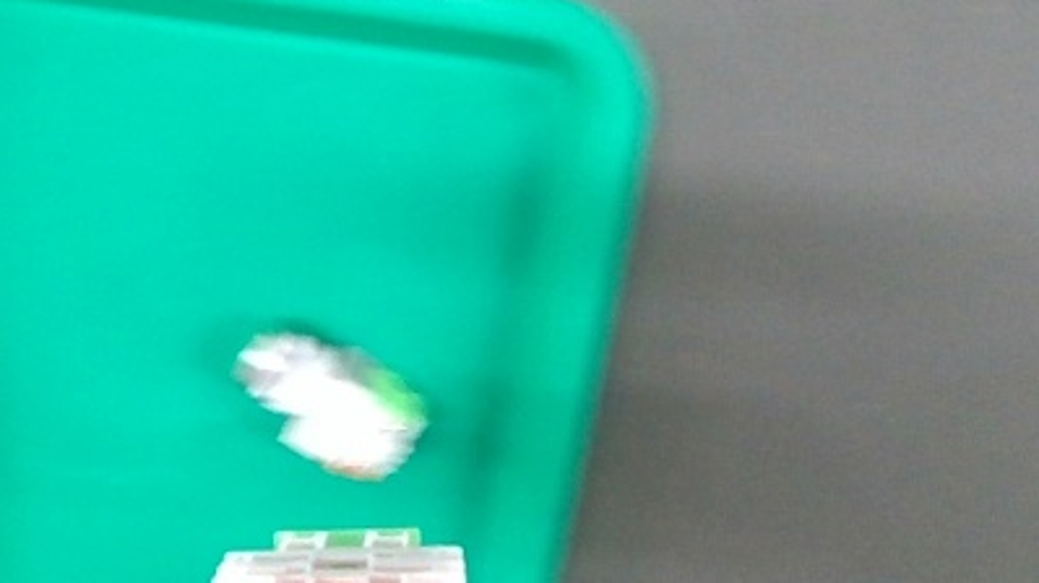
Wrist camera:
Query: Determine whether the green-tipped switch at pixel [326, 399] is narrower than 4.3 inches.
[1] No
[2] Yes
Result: [2]
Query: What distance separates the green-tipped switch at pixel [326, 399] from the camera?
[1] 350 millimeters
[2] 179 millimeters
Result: [1]
